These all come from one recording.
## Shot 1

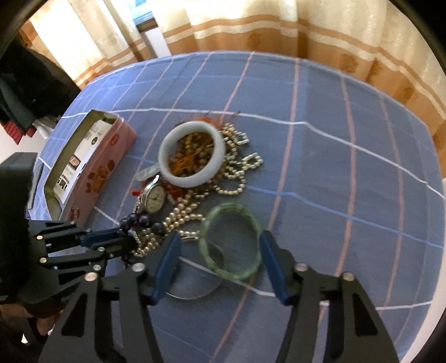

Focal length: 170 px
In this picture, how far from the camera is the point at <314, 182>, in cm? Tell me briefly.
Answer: It's 15.8cm away.
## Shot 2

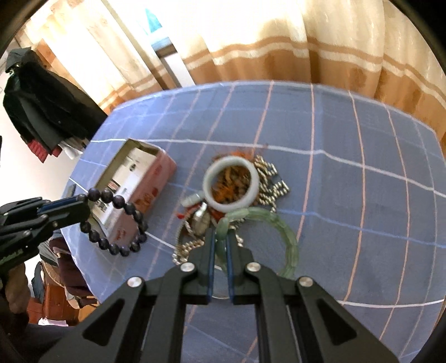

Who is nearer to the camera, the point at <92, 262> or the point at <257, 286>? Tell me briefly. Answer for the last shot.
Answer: The point at <257, 286> is closer.
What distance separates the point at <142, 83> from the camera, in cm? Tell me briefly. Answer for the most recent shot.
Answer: Roughly 73.9cm from the viewpoint.
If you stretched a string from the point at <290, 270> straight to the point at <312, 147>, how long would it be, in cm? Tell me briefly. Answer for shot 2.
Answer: I'd say 18.1cm.
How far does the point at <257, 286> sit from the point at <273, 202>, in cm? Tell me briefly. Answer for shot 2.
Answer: It's about 15.0cm.
